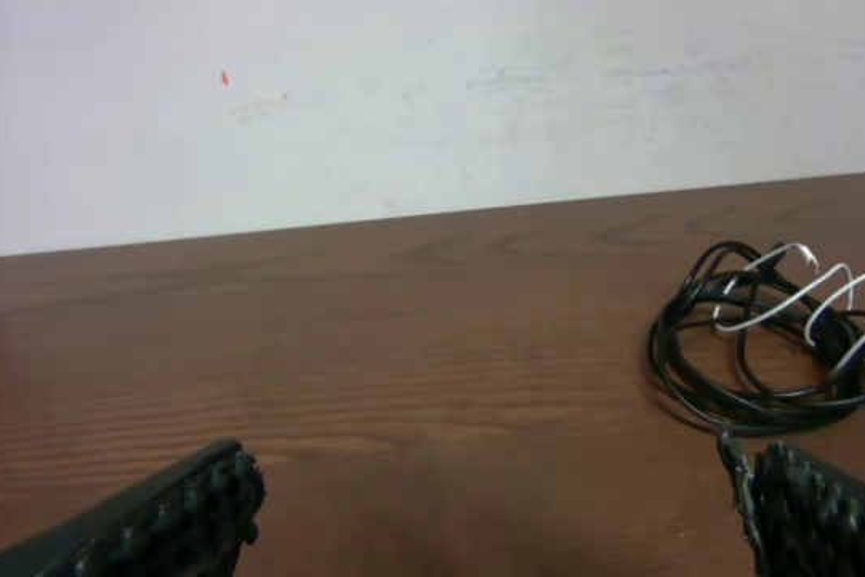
Robot, is the black coil under 50 cm from your finger tips?
(a) No
(b) Yes

b

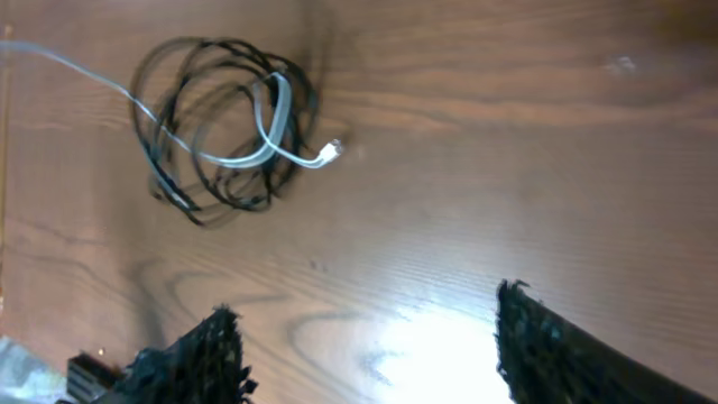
Robot, is the black coil under 20 cm from your finger tips?
(a) No
(b) Yes

a

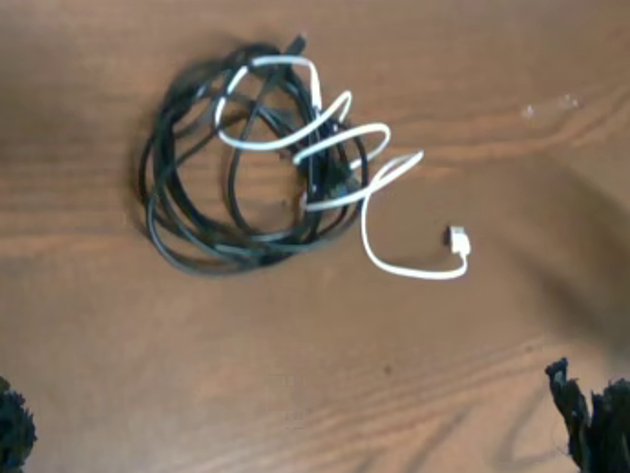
Robot, is the white plug under 50 cm from your finger tips?
(a) Yes
(b) No

a

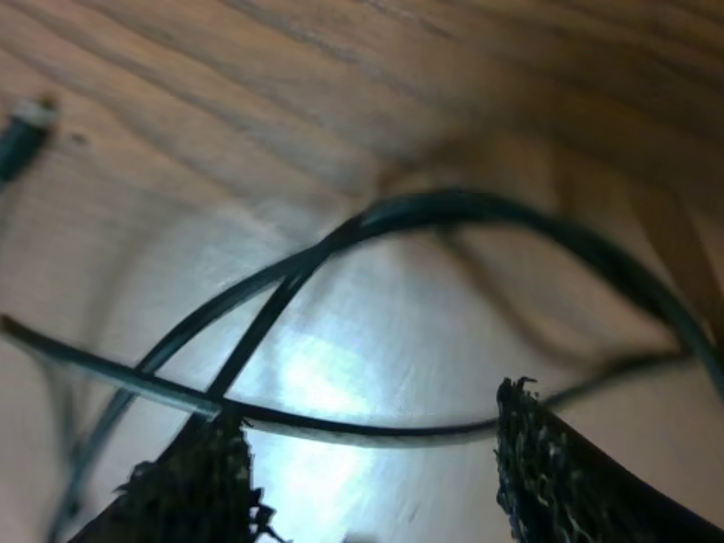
Robot, is the small plug under 40 cm from your finger tips?
(a) Yes
(b) No

a

